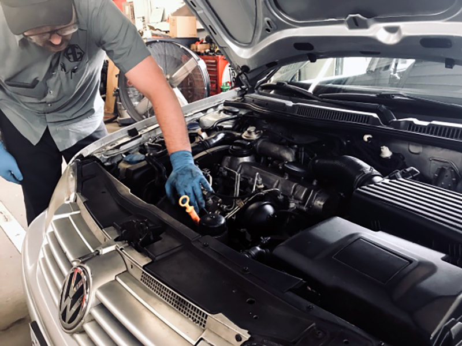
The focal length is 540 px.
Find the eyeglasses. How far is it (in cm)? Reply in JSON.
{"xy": [52, 32], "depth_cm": 151.4}
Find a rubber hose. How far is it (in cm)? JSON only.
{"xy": [345, 172], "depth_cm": 134.2}
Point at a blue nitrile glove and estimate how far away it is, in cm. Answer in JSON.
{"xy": [186, 180], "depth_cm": 143.1}
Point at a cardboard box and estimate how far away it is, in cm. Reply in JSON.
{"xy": [183, 23], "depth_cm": 484.5}
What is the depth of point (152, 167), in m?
1.522
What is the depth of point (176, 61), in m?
3.269
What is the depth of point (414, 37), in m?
1.349
